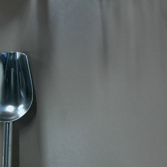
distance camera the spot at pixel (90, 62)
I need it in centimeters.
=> 36.6 cm
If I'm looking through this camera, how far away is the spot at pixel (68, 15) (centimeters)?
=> 36.5 cm
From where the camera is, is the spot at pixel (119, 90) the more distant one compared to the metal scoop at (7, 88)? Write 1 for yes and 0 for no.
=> 1
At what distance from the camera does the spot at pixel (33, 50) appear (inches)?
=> 14.0 in
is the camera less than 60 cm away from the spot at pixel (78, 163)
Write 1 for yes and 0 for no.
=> 1
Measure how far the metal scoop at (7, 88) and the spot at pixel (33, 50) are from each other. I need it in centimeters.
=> 9.7 cm
